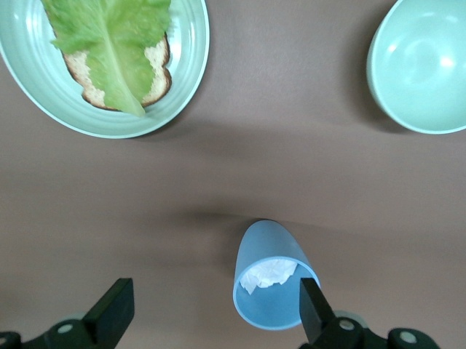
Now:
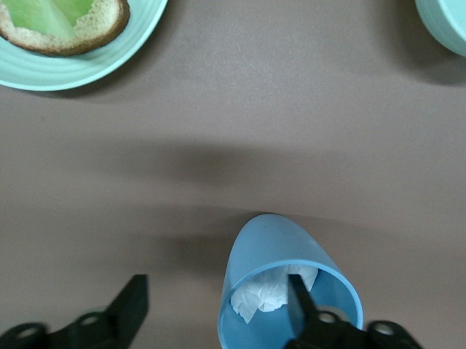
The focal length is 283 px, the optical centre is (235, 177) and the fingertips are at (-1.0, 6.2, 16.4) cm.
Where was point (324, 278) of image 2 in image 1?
[301, 266]
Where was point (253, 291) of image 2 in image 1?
[254, 274]
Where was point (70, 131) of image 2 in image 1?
[133, 161]
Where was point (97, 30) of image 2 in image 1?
[150, 96]
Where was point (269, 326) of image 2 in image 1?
[265, 297]
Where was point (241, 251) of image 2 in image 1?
[246, 248]
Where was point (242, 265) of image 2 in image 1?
[246, 258]
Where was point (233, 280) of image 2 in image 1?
[241, 268]
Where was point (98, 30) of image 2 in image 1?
[151, 97]
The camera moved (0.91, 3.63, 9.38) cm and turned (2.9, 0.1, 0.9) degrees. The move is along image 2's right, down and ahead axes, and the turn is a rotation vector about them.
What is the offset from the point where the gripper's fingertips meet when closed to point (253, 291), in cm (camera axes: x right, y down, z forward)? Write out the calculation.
Same point in image 1: (254, 274)
Lens distortion: small
Without the rotation = (254, 274) rotated by (-2.9, -0.1, -0.9) degrees = (256, 290)
Disparity in x = 256 - 253 = 3 px, too small to triangulate
Estimated depth ≈ 20.5 cm
Right of the camera = (x - centre x) × depth / focal length = (253 - 235) × 20.5 / 283 = 1.3 cm
Down from the camera = (y - centre y) × depth / focal length = (291 - 177) × 20.5 / 283 = 8.3 cm
Offset = (right, down, depth) - fingertips = (1.3, 8.3, 20.5) - (-1.0, 6.2, 16.4) = (2.3, 2.1, 4.1) cm
Is that point where the fingertips would close? no
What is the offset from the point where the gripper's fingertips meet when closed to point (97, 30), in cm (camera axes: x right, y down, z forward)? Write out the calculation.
Same point in image 1: (150, 96)
Lens distortion: small
Without the rotation = (150, 96) rotated by (-2.9, -0.1, -0.9) degrees = (149, 113)
Disparity in y = 113 - 30 = 83 px
Pixels from centre = 113 - 177 = -64 px
Depth = (focal length × move down - pixels from centre × move ahead) / disparity = (283 × 3.63 - (-64) × 9.38) / 83 = (1027.29 - (-600.32)) / 83 = 1627.61 / 83 = 19.6 cm
Right of the camera ≈ -9.7 cm
Down from the camera ≈ -10.4 cm
Offset = (right, down, depth) - fingertips = (-9.7, -10.4, 19.6) - (-1.0, 6.2, 16.4) = (-8.7, -16.6, 3.2) cm
Is that point where the fingertips would close? no
